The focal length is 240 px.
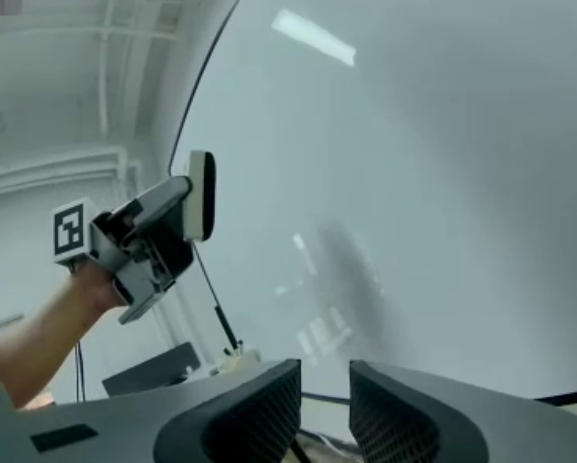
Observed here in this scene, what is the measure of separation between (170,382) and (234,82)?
88.68 inches

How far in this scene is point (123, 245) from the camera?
0.827 feet

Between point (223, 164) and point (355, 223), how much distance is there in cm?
38.7

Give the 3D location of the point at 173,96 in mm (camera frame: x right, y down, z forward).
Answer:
(-1008, -1137, 1828)

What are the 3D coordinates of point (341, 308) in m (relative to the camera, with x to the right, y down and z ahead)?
(0.085, 0.129, 0.375)

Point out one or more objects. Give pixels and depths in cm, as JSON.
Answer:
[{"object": "eraser", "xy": [201, 196], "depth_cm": 28.2}]

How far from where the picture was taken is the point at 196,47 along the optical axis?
4.560ft

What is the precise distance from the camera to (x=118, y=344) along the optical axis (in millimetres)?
1773

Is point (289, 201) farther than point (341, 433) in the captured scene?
No

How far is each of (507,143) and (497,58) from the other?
88mm

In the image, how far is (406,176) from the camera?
9.86 inches

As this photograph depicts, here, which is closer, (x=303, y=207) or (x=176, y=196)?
(x=176, y=196)

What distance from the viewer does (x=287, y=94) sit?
368 mm

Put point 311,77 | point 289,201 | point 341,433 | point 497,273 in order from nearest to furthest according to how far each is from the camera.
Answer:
point 497,273
point 311,77
point 289,201
point 341,433

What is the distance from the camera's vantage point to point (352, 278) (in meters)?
0.344

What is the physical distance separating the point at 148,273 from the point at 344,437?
149.8 cm

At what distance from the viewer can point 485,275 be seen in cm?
20.0

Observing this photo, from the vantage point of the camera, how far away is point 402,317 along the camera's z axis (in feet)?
0.952
